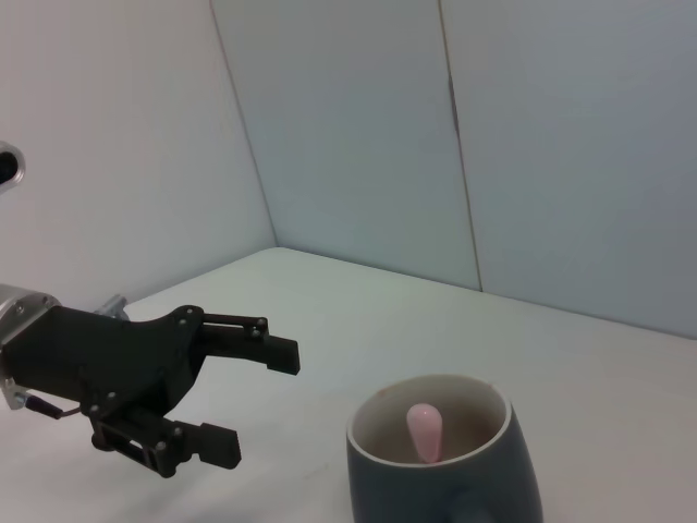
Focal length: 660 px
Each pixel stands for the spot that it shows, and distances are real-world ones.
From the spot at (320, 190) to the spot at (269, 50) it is 17.6cm.
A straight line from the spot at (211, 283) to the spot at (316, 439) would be 43.2cm long.
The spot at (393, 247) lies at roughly 74.8cm from the camera.
